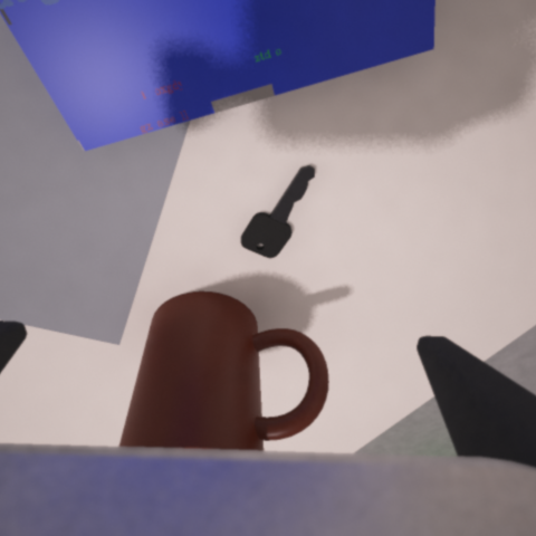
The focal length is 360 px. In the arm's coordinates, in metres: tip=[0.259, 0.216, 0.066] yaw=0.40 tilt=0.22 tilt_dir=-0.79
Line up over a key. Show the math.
Key: pixel (276, 222)
Spot straight below the gripper: (231, 167)
Gap right in the image: about 0.020 m
Gap up in the image: about -0.026 m
Image right, in the arm's axes = (cos(yaw), sin(yaw)) = (cos(0.40), sin(0.40)) = (0.921, 0.389)
Image up, in the arm's axes = (-sin(yaw), cos(yaw)) = (-0.389, 0.921)
Move = gap right * image right + gap up * image up = 0.020 * (0.921, 0.389) + (-0.026) * (-0.389, 0.921) = (0.029, -0.016) m
New position = tip + move = (0.259, 0.216) + (0.029, -0.016) = (0.288, 0.200) m
Length of the move = sqrt(0.029^2 + (-0.016)^2) = 0.033 m
Lined up before moving (within 0.02 m)? 0.033 >= 0.02, so no
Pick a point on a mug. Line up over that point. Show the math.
Mug: pixel (214, 379)
Spot straight below the gripper: (231, 167)
Gap right in the image: about -0.009 m
Gap up in the image: about -0.075 m
Image right, in the arm's axes = (cos(yaw), sin(yaw)) = (cos(0.40), sin(0.40)) = (0.921, 0.389)
Image up, in the arm's axes = (-sin(yaw), cos(yaw)) = (-0.389, 0.921)
Move = gap right * image right + gap up * image up = -0.009 * (0.921, 0.389) + (-0.075) * (-0.389, 0.921) = (0.021, -0.073) m
New position = tip + move = (0.259, 0.216) + (0.021, -0.073) = (0.280, 0.143) m
Length of the move = sqrt(0.021^2 + (-0.073)^2) = 0.076 m
Lined up before moving (within 0.02 m)? 0.076 >= 0.02, so no
